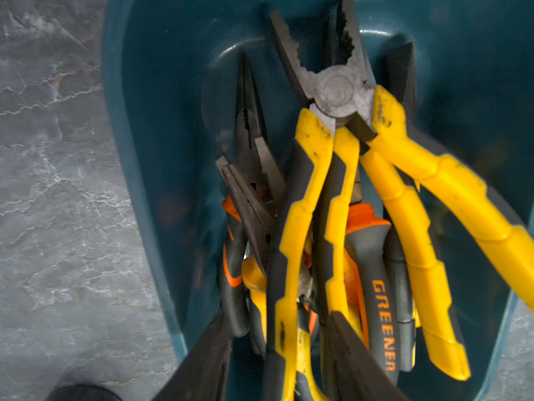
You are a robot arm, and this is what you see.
The left/right displacement of the pliers near (343,106) relative to the tool tip is 1.0 inches right.
The approach-axis offset between the TCP and the pliers near (343,106) is 1.1 inches.
The distance from the camera to the dark teal storage box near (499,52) comes out to 3.8 inches.
Measured against the claw, the dark teal storage box lies right.
In the camera picture, the jaws need to travel toward the pliers near (343,106) by going up.
